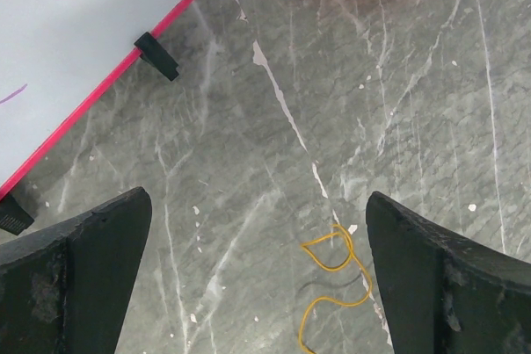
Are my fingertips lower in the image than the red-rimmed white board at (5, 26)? Yes.
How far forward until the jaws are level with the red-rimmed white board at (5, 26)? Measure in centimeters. 11.3 cm.
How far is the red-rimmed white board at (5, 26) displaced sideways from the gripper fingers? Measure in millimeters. Left 151 mm.
